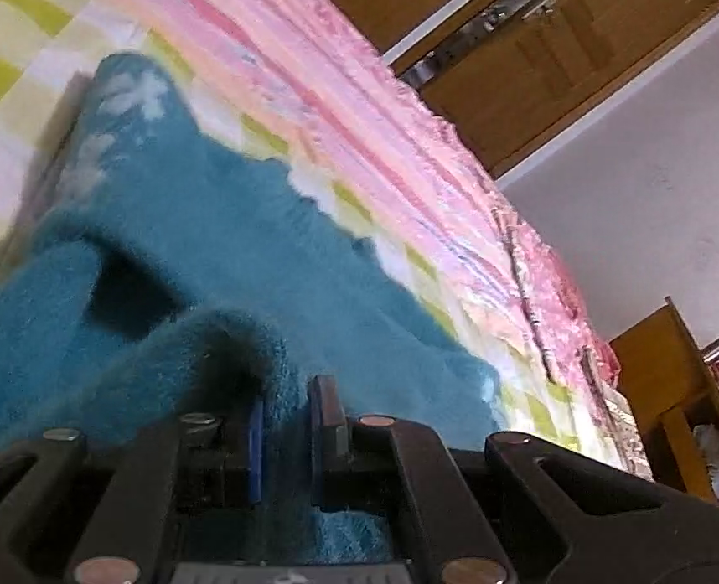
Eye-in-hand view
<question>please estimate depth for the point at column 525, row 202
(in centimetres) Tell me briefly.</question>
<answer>The point at column 525, row 202 sits about 320 cm away.</answer>
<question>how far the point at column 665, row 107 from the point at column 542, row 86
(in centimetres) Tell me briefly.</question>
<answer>Straight line: 67 cm.</answer>
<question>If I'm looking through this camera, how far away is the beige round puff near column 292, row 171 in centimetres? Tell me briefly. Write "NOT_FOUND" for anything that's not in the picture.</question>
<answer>NOT_FOUND</answer>
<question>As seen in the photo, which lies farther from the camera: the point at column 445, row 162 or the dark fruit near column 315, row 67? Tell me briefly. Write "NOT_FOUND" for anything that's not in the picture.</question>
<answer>NOT_FOUND</answer>
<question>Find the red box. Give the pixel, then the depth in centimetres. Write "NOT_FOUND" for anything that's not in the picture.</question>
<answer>NOT_FOUND</answer>
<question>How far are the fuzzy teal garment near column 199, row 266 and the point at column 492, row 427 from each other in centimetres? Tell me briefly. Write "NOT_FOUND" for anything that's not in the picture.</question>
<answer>About 30 cm.</answer>
